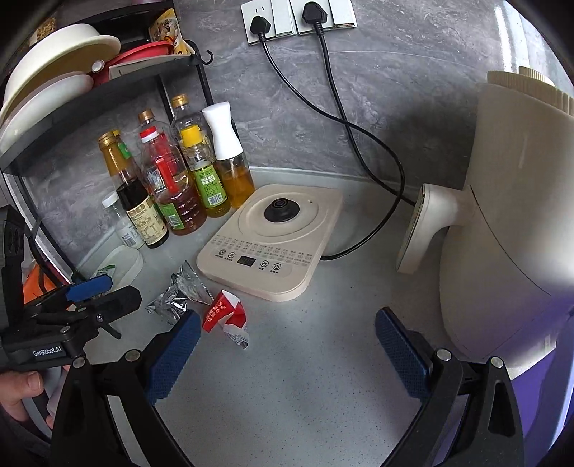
<question>How far is the red wrapper from where the picture was taken? Give it in millimetres.</question>
<answer>around 248 millimetres</answer>
<question>What's nearer the camera in this picture, the spot at pixel (237, 121) or the spot at pixel (147, 389)?</question>
<answer>the spot at pixel (147, 389)</answer>
<question>how far is the spot at pixel (241, 136) from the spot at pixel (165, 224) in real life
Give it in millimetres.</question>
<answer>around 235 millimetres</answer>
<question>distance from camera to the foil? Give it in millimetres.</question>
<answer>around 242 millimetres</answer>
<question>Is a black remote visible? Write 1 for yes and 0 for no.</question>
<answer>0</answer>
